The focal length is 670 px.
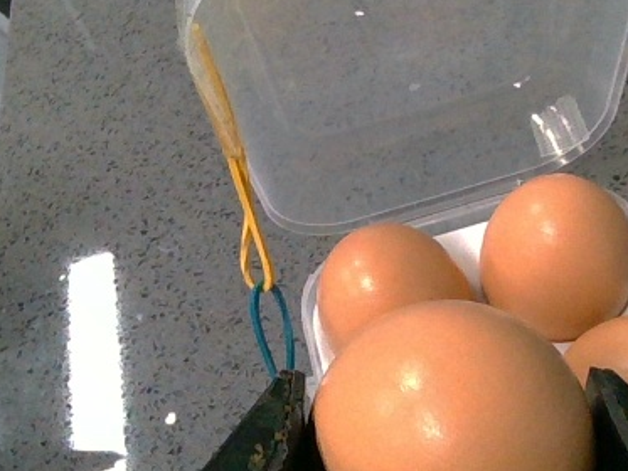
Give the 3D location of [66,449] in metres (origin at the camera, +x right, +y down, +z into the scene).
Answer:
(-0.081, 0.071, 0.228)

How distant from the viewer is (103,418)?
23.2 cm

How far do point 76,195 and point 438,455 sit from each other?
258 millimetres

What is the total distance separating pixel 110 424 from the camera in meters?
0.230

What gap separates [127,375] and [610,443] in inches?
7.49

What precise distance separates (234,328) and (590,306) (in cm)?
12.4

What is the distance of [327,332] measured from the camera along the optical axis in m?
0.177

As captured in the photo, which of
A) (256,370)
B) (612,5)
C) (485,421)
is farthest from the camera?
(256,370)

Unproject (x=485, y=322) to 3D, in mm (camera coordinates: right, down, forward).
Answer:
(23, 12, 90)

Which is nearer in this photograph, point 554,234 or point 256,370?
point 554,234

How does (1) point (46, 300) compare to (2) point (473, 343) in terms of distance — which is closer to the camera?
(2) point (473, 343)

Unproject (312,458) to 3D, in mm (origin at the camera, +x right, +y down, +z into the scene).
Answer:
(0, 31, 92)

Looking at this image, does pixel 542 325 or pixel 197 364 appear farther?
pixel 197 364

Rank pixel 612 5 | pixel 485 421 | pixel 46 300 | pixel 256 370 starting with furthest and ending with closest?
pixel 46 300, pixel 256 370, pixel 612 5, pixel 485 421

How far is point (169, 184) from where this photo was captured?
29.5cm

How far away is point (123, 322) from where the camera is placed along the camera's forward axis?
0.836ft

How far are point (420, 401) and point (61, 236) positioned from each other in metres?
0.240

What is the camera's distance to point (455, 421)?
8.0 centimetres

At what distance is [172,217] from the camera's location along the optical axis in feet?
0.925

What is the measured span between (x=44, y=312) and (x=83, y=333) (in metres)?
0.022

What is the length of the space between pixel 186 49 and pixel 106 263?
0.158 m

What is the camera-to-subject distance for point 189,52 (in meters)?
0.136

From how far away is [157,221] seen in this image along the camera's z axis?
11.13 inches
